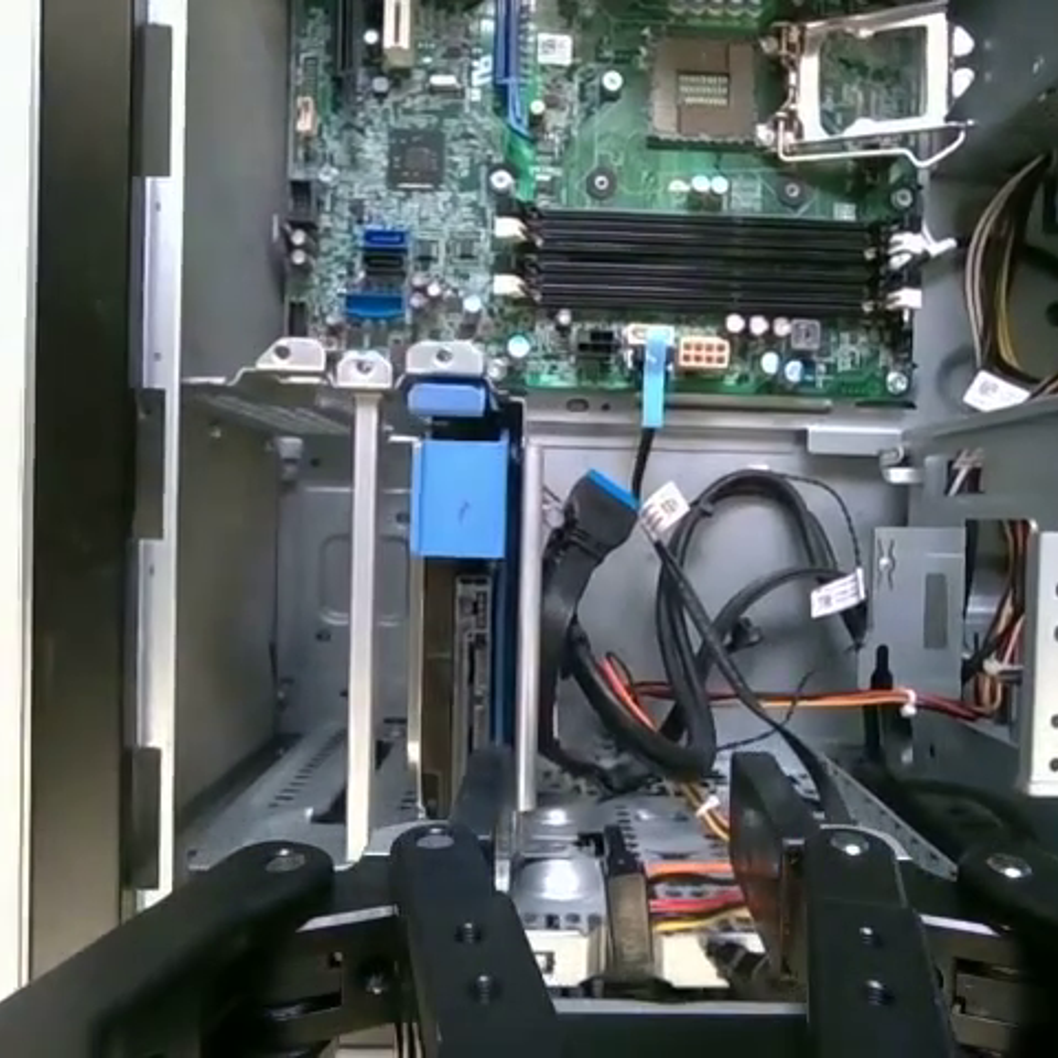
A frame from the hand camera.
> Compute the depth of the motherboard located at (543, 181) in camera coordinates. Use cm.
Around 33.7 centimeters.
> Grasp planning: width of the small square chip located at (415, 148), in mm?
Maybe 21 millimeters.
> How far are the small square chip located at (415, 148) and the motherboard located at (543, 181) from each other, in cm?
approx 5.1 centimeters
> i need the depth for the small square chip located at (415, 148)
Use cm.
33.4 centimeters or so.
